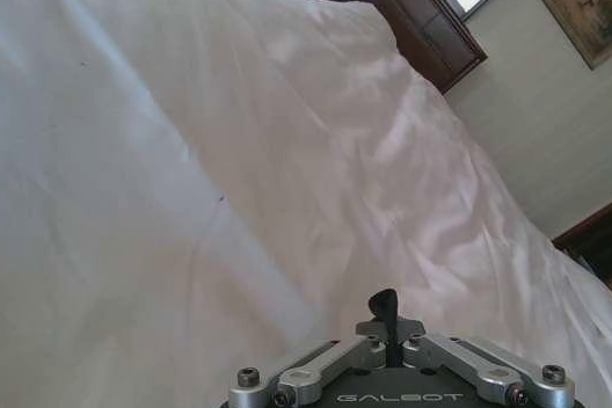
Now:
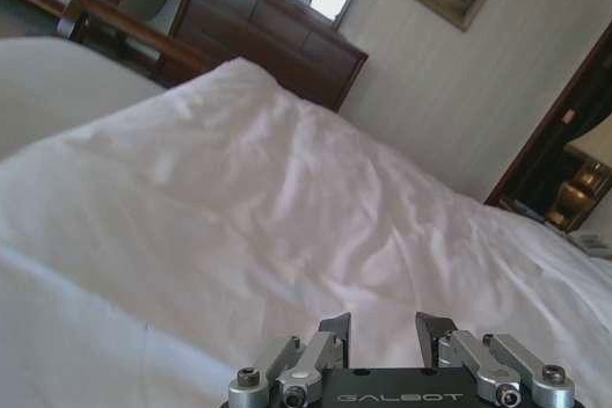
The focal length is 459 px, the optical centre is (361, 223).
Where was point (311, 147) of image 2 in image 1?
[419, 112]
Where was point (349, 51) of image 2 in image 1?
[469, 46]
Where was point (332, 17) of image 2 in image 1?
[464, 8]
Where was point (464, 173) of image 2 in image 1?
[533, 210]
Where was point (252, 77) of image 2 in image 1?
[378, 25]
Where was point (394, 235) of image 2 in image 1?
[484, 235]
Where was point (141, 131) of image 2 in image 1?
[273, 3]
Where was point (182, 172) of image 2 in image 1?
[301, 63]
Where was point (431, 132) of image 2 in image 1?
[517, 158]
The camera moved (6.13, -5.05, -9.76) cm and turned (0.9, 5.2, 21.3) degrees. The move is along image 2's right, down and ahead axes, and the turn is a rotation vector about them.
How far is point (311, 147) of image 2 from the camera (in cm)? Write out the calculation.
Same point in image 1: (419, 112)
Lens distortion: small
With the camera's turn undone = (419, 112) rotated by (-0.9, -5.2, -21.3) degrees = (335, 114)
Shift in y = 114 - 147 = -33 px
Pixels from centre = 114 - 223 = -109 px
Depth = (focal length × move down - pixels from centre × move ahead) / shift = (459 × (-5.05) - (-109) × (-9.76)) / (-33) = (-2317.95 - 1063.84) / (-33) = -3381.79 / (-33) = 102.5 cm
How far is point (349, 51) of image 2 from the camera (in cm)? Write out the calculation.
Same point in image 1: (469, 46)
Lens distortion: small
With the camera's turn undone = (469, 46) rotated by (-0.9, -5.2, -21.3) degrees = (358, 37)
Shift in y = 37 - 51 = -14 px
Pixels from centre = 37 - 223 = -186 px
Depth = (focal length × move down - pixels from centre × move ahead) / shift = (459 × (-5.05) - (-186) × (-9.76)) / (-14) = (-2317.95 - 1815.36) / (-14) = -4133.31 / (-14) = 295.2 cm
